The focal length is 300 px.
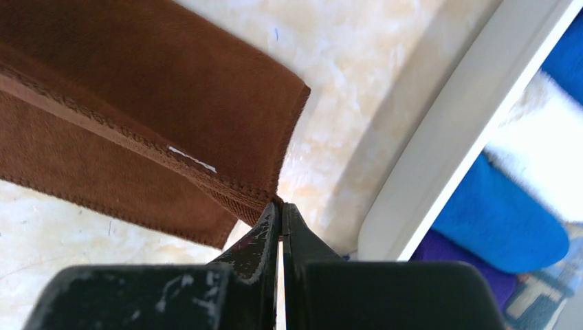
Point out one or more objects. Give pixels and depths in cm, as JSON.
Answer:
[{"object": "towel", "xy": [131, 111], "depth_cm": 18.9}]

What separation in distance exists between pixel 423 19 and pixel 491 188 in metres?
0.133

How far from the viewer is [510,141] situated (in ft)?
0.629

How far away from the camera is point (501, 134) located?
0.187m

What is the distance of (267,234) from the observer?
0.099m

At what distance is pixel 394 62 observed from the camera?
0.746 ft

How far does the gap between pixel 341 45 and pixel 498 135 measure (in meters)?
0.121

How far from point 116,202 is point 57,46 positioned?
10.3 centimetres

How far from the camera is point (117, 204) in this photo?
209mm

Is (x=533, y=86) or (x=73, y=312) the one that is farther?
(x=533, y=86)

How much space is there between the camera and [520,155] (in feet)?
0.668

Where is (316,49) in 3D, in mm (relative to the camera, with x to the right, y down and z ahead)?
(18, -83, 210)

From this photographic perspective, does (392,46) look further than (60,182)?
Yes

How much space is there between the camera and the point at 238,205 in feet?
0.560

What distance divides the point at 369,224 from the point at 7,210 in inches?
10.25

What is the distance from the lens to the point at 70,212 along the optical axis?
205 mm

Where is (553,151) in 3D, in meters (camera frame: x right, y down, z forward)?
(0.178, -0.010, 0.200)
